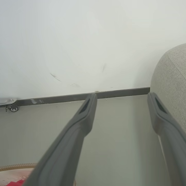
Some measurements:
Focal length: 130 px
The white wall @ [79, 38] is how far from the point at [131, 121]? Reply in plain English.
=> I'd say 44.8 cm.
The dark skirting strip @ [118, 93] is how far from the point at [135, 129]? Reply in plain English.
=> I'd say 24.9 cm.
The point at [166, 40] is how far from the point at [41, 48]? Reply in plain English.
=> I'd say 56.0 cm.
